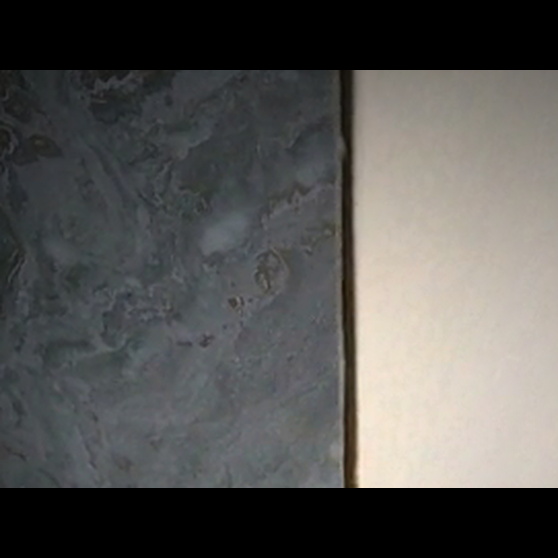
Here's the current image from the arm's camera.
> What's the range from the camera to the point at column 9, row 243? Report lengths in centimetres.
about 43.6 centimetres
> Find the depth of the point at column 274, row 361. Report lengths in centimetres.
about 36.5 centimetres
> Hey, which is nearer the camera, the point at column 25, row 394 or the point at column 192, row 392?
the point at column 192, row 392
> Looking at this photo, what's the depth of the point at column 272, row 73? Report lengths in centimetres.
about 29.3 centimetres
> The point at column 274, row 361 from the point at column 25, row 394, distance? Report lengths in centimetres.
about 21.1 centimetres
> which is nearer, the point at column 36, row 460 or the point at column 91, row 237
the point at column 91, row 237
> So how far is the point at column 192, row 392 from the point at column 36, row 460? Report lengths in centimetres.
about 18.9 centimetres
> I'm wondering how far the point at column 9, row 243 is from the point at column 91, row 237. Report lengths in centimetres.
about 6.6 centimetres
